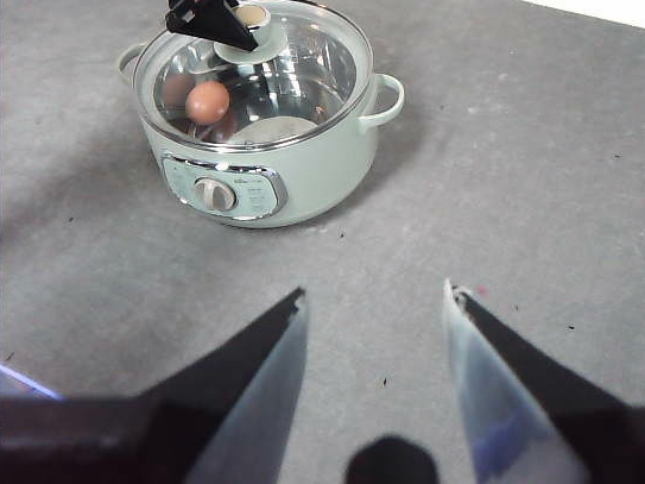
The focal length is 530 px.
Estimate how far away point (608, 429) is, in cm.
6.1
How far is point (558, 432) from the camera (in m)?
0.07
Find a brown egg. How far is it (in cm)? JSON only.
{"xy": [207, 101], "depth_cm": 58.5}
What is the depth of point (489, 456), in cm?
9.8
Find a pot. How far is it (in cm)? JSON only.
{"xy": [316, 181], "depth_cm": 52.2}
